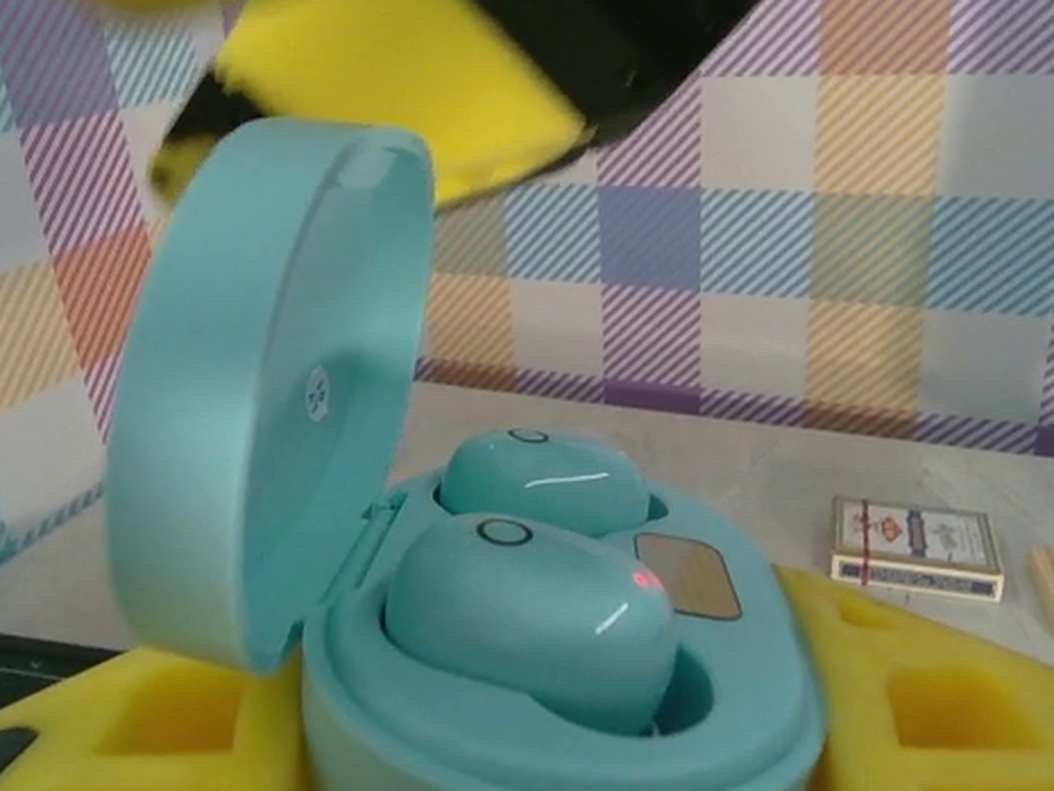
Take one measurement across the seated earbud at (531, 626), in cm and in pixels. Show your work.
True span ≈ 1.1 cm
Edges: (508, 688), (568, 534)
Apparent span = sqrt((568 - 508)^2 + (688 - 534)^2) = 165 px
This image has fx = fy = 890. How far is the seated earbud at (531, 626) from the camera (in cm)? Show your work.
Distance = focal length * true span / apparent span = 890 * 1.1 / 165 = 5.9 cm
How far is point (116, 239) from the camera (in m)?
0.671
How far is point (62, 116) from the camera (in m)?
0.620
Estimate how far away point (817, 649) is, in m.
0.070
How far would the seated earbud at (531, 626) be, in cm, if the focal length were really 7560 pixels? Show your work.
Distance = focal length * true span / apparent span = 7560 * 1.1 / 165 = 50.4 cm
